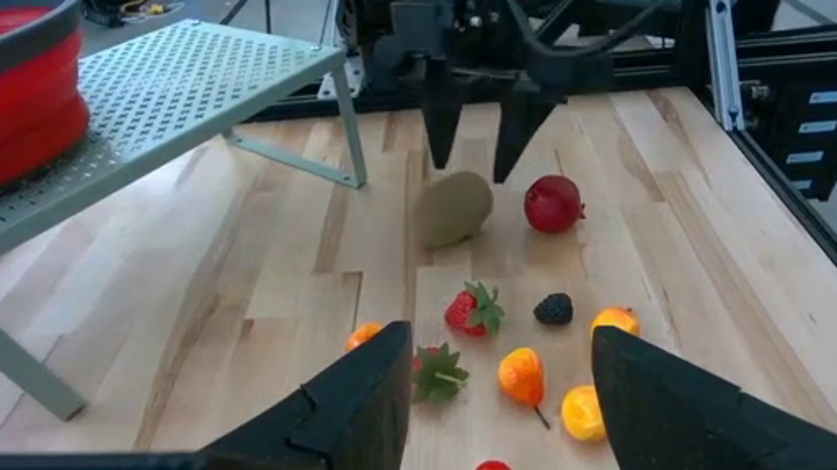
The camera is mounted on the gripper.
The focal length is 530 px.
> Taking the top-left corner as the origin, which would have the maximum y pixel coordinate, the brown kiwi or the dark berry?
the dark berry
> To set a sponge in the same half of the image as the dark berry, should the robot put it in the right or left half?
right
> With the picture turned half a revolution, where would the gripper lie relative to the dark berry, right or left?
right
